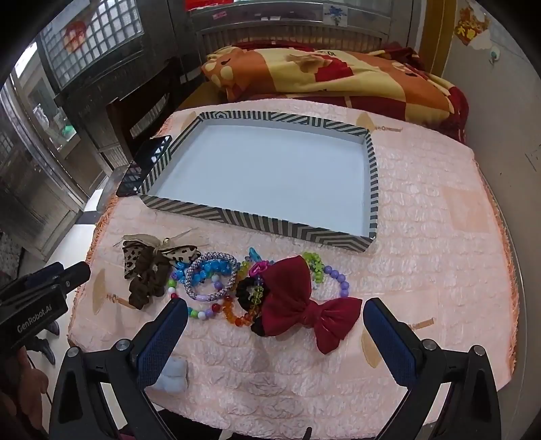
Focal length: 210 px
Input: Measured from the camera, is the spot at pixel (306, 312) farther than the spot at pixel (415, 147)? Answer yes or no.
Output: No.
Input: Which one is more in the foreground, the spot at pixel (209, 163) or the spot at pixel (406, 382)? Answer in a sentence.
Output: From the camera's viewpoint, the closer of the spot at pixel (209, 163) and the spot at pixel (406, 382) is the spot at pixel (406, 382).
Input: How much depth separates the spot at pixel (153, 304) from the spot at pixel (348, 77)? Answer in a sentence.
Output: The distance from the camera to the spot at pixel (348, 77) exceeds that to the spot at pixel (153, 304) by 10.1 centimeters.
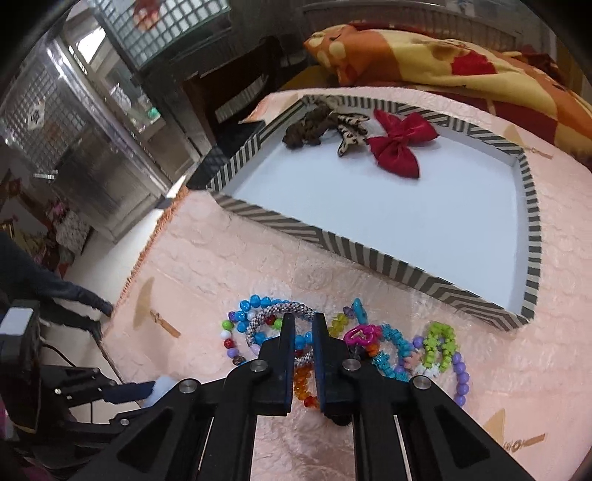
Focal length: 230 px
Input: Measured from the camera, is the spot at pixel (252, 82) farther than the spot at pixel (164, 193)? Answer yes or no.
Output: No.
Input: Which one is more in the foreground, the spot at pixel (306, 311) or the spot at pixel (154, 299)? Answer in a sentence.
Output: From the camera's viewpoint, the closer of the spot at pixel (306, 311) and the spot at pixel (154, 299) is the spot at pixel (306, 311).
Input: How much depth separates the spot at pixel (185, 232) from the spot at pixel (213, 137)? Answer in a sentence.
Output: The distance from the camera to the spot at pixel (213, 137) exceeds that to the spot at pixel (185, 232) by 17.1 centimeters.
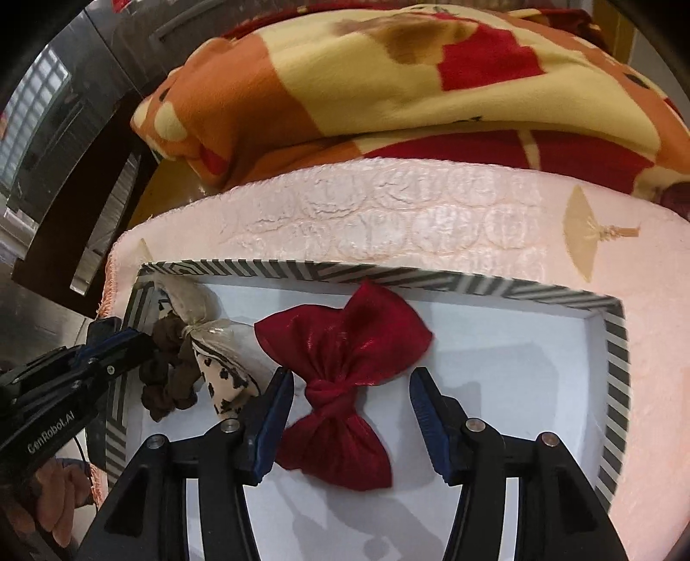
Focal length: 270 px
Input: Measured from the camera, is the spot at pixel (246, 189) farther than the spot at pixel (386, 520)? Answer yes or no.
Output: Yes.
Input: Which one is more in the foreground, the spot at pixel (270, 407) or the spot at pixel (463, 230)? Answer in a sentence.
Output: From the camera's viewpoint, the closer of the spot at pixel (270, 407) and the spot at pixel (463, 230) is the spot at pixel (270, 407).
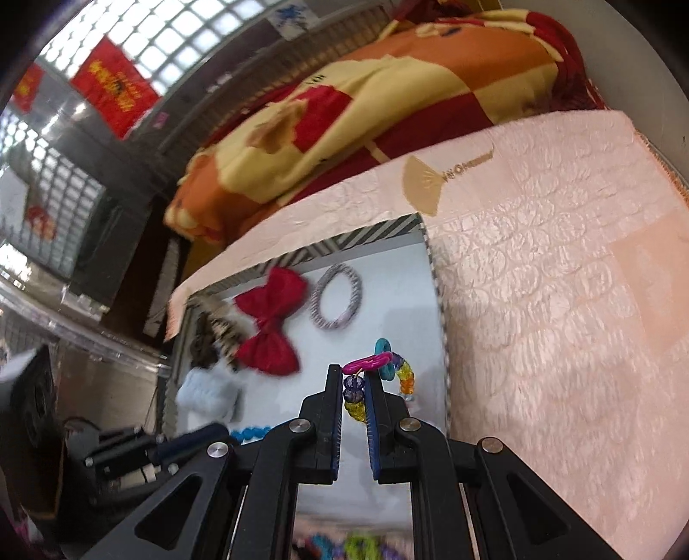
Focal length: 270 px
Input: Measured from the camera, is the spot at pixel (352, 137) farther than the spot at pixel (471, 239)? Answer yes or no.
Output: Yes.
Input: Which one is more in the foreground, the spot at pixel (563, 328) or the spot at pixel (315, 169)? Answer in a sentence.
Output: From the camera's viewpoint, the closer of the spot at pixel (563, 328) and the spot at pixel (315, 169) is the spot at pixel (563, 328).
